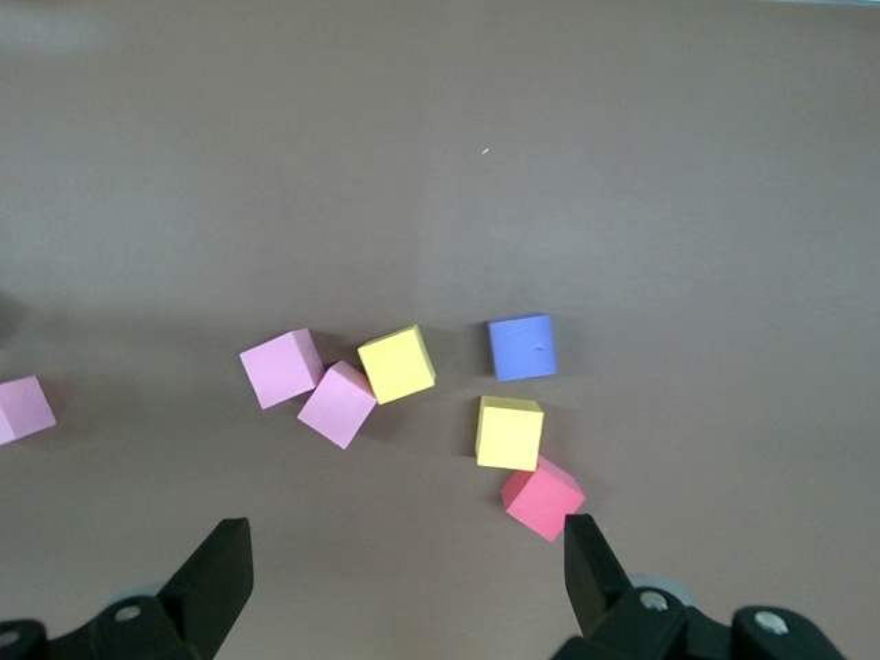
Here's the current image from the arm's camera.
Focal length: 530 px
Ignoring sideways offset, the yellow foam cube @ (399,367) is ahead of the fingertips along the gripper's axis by 377mm.
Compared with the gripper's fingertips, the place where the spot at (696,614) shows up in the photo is lower.
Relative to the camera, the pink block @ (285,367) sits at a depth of 542mm.
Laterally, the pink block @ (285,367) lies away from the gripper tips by 147mm to the left.
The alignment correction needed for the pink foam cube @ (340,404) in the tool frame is 91mm to the left and 59mm down.
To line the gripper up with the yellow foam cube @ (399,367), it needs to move 30mm to the left.
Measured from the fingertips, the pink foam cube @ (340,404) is 395mm away.
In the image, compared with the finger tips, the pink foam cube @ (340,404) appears higher.
